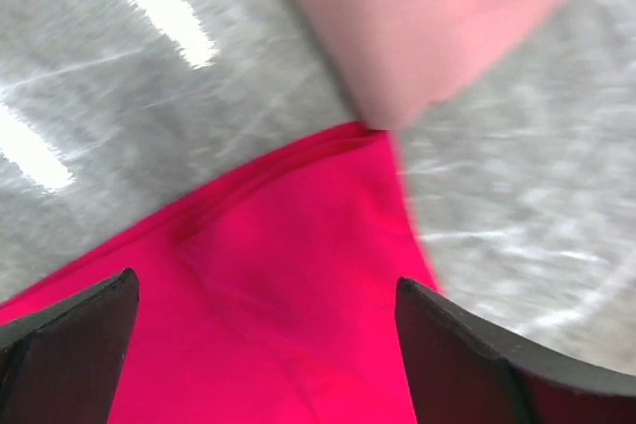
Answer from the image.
Q: What lateral offset separates the cloth near x=263, y=391 from the gripper's fingertips?
A: left: 0.7 centimeters
Q: In the direction the gripper is pointing, how far off is the cloth near x=263, y=391?
A: 2.1 centimeters
